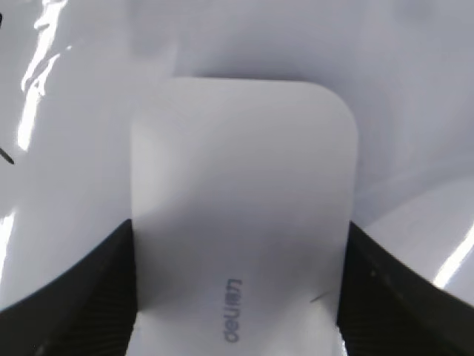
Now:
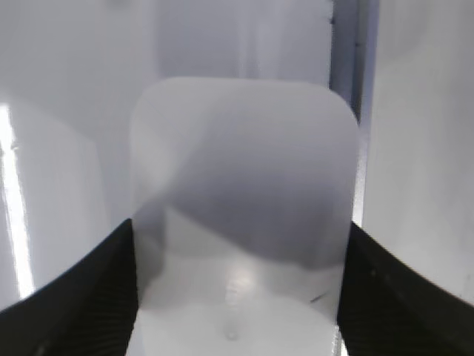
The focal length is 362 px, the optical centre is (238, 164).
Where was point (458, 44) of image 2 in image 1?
out of view
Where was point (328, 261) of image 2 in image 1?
moved
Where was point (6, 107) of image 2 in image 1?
out of view
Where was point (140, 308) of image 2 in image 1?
moved
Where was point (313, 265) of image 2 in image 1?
moved
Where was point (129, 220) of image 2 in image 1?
on the gripper
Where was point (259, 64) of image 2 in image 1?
out of view
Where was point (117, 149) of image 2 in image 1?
out of view
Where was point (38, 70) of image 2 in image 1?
out of view
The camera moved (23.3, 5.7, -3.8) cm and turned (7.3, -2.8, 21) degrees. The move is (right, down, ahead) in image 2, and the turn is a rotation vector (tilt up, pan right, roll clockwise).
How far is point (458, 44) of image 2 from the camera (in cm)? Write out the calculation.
In image 1: out of view, so can't triangulate
Estimated depth: about 15.7 cm
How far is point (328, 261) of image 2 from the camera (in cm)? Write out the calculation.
In image 1: it moved, so can't triangulate
Estimated depth: about 10.3 cm
